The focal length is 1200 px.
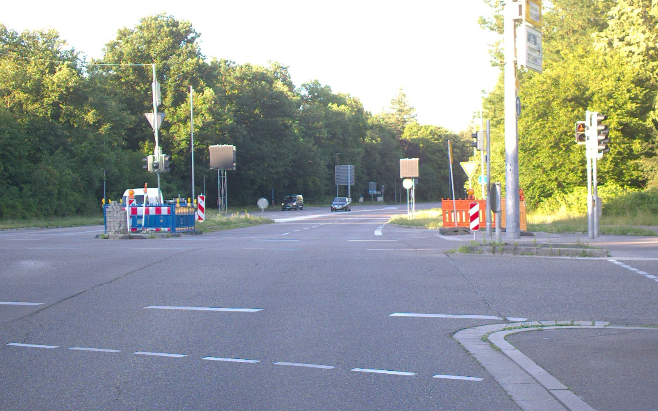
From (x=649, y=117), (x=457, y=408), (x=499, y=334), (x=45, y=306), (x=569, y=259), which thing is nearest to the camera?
(x=457, y=408)

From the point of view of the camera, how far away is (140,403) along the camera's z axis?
8237mm

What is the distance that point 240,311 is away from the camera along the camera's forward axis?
45.9ft

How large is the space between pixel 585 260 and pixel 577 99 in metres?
41.7

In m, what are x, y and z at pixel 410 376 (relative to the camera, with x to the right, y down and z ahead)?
(0.63, 1.31, 9.23)

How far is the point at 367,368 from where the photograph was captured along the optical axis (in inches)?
385

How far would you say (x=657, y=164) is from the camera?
56.2 m

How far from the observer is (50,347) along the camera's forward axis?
11.0 metres

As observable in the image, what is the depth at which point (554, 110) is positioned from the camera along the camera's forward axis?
61.7m

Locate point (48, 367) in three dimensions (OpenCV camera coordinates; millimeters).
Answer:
(-2330, 1337, 9978)

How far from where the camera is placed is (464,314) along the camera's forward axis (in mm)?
13315

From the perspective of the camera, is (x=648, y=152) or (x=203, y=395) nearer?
(x=203, y=395)

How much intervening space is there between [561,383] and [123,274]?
12.1 m

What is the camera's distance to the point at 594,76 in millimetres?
62503

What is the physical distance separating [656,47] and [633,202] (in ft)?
48.5

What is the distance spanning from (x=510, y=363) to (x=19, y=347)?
450 cm

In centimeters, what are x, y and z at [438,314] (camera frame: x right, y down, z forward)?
(123, 121, 1343)

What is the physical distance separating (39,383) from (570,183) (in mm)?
53761

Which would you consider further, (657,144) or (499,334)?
(657,144)

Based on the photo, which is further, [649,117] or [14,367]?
[649,117]

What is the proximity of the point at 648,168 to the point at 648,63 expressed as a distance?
20.6 ft

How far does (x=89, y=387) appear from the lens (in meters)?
9.01

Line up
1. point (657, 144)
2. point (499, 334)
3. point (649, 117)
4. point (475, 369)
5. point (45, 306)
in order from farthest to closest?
point (649, 117)
point (657, 144)
point (45, 306)
point (499, 334)
point (475, 369)
